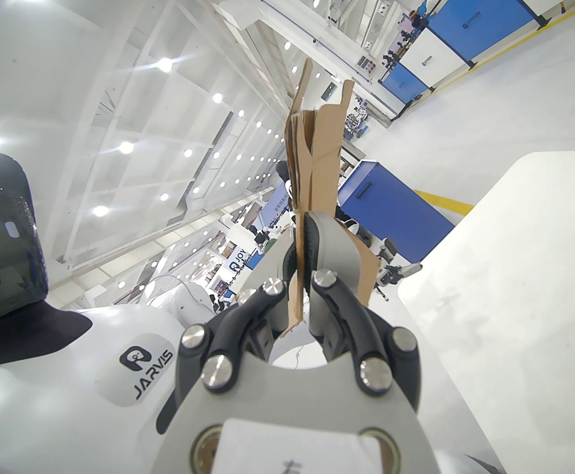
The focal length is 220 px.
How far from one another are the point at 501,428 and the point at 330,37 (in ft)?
18.91

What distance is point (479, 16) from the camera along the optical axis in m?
2.81

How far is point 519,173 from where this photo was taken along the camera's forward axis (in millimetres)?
619

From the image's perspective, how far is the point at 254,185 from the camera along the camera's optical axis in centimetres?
669.6

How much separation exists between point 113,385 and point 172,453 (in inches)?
10.53

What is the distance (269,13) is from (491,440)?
5.60m

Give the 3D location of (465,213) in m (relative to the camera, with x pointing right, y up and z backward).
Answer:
(1.352, 0.130, -1.724)

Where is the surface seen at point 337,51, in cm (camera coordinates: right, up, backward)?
(85.9, 369.5, -437.0)

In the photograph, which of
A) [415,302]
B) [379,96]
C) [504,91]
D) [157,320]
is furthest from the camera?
[379,96]

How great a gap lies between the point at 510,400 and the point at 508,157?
206.1 centimetres

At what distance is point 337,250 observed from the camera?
3.95 inches

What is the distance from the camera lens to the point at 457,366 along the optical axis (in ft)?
1.45

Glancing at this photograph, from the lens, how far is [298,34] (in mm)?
3992

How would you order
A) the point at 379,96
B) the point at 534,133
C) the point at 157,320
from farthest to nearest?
the point at 379,96
the point at 534,133
the point at 157,320

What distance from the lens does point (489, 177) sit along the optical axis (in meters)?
1.73

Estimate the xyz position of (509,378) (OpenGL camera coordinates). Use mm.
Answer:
(369, -257, -354)

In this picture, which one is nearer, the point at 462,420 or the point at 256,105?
the point at 462,420

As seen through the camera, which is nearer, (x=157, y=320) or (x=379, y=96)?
(x=157, y=320)

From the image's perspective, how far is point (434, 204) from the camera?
215.5cm

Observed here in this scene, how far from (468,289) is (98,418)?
71.2 cm

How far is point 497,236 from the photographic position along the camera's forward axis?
0.56m

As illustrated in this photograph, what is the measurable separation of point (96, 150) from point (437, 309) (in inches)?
186.48

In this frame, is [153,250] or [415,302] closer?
[415,302]
